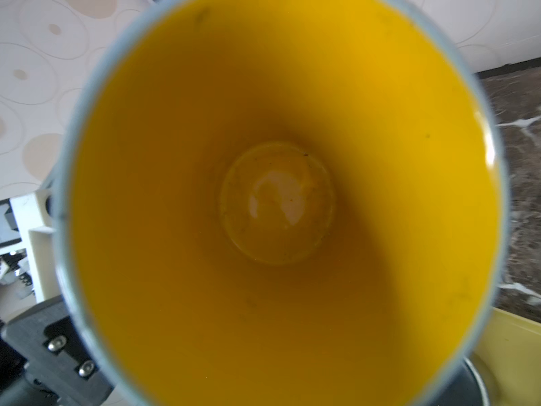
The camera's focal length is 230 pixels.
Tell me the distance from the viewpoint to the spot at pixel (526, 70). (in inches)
Approximately 12.3 in.
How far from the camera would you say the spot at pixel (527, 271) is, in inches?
Depth: 9.2 in.
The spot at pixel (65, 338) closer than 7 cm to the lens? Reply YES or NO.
NO.
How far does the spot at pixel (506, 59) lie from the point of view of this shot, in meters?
Around 0.350 m.
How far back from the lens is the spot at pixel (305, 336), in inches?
Roughly 2.8 in.
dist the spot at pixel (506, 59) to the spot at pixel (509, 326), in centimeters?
I'd say 40.2 cm.
